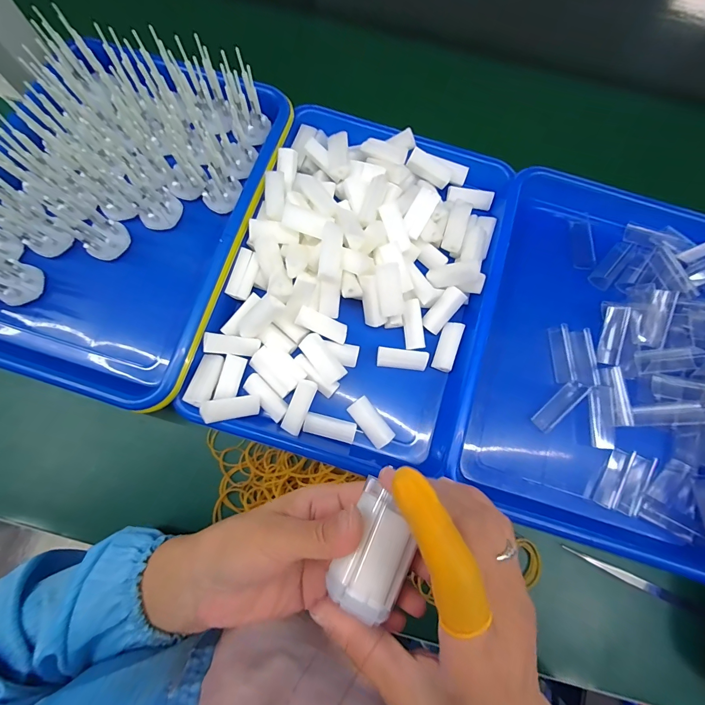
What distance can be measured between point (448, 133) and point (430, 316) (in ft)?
5.591

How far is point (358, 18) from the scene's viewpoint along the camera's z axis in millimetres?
1277

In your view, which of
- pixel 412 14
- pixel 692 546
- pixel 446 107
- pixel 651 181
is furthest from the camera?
pixel 651 181

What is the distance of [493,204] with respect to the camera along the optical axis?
1.197 feet

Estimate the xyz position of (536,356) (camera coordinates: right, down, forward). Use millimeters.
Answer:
(177, 4, 339)

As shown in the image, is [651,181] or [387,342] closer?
[387,342]

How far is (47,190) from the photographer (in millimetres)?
319

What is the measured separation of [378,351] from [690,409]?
0.273m

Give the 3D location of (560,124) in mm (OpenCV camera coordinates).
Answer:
(910, -995, 1540)

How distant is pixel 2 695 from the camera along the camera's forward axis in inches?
8.13

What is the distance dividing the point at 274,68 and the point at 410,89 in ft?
1.926

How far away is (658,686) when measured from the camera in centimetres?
30.3

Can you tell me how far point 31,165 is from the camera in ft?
1.013

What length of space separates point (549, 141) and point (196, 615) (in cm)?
200.3

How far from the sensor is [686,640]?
305 millimetres

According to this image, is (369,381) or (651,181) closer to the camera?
(369,381)

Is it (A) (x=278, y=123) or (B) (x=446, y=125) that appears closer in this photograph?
(A) (x=278, y=123)

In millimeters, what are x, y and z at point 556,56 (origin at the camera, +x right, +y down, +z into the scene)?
(836, -1215, 1448)

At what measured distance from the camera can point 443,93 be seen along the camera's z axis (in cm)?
154.9

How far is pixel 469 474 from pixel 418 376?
0.314ft

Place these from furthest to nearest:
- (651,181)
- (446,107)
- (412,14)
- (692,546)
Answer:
(651,181), (446,107), (412,14), (692,546)

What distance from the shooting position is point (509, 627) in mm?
145

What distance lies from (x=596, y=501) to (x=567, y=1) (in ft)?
5.835
